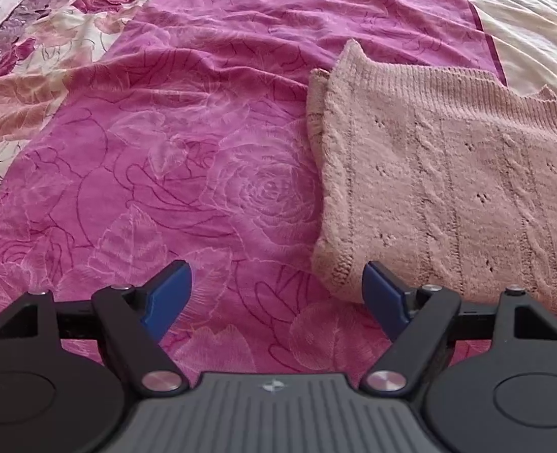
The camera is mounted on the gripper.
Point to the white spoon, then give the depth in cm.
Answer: Not in view.
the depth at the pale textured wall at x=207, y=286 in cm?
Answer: Can't see any pale textured wall.
how far away is the bedspread at x=184, y=74 from pixel x=52, y=119
Answer in cm.
Answer: About 12.8 cm.
Ranking pixel x=425, y=354 and pixel x=472, y=162 by distance from the camera, which comes out farther?
Answer: Pixel x=472, y=162.
